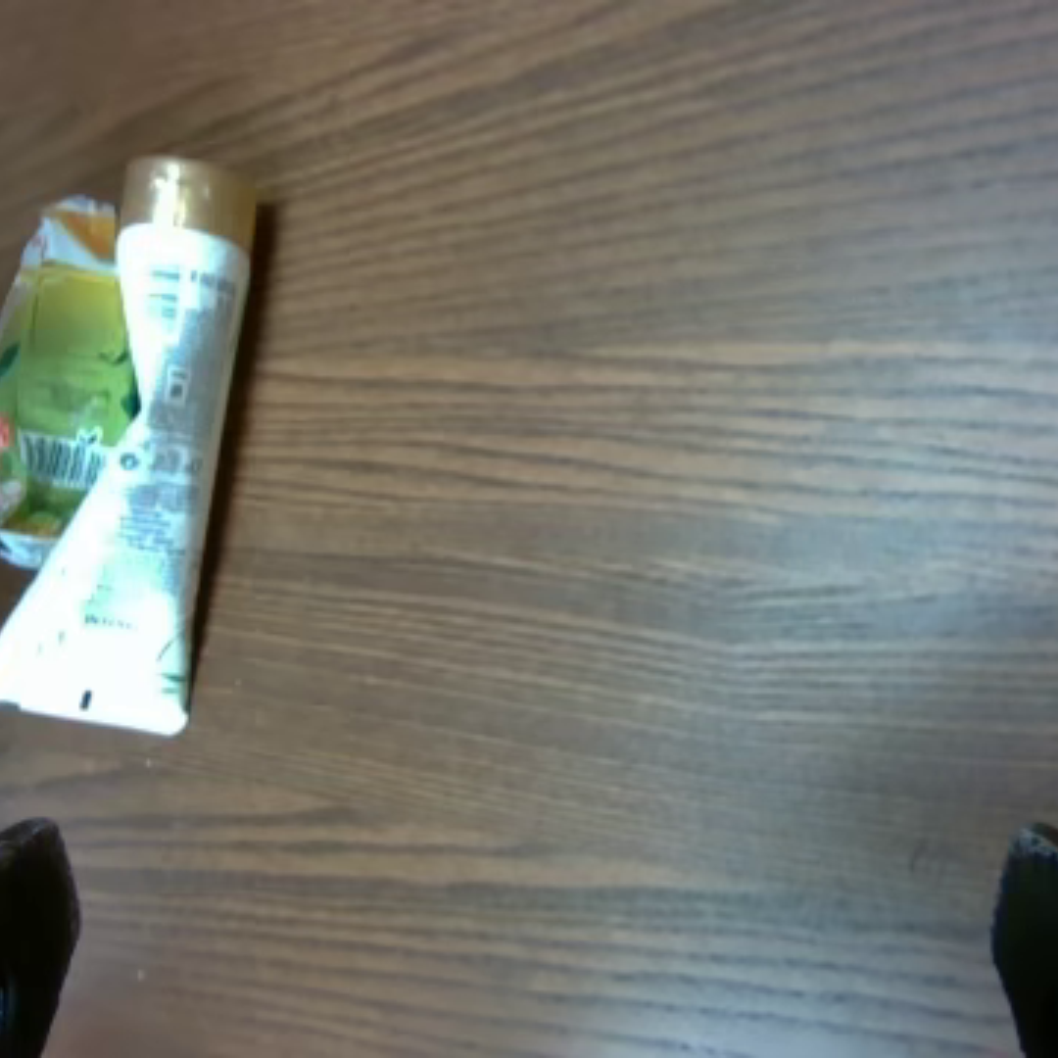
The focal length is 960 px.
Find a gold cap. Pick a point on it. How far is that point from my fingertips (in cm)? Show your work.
Where the fingertips would meet: at (526, 874), depth ≈ 9.5 cm
Gold cap: at (189, 192), depth ≈ 33.8 cm
Forward = object depth - fingertip depth = 33.8 - 9.5 = 24.3 cm
Right of the fingertips ≈ -12.1 cm
Down from the fingertips ≈ -15.3 cm
Distance = √(forward² + right² + down²) = √(24.3² + (-12.1)² + (-15.3)²) = 31.2 cm
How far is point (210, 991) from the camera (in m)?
0.363
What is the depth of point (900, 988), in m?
0.267
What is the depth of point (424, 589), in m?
0.336
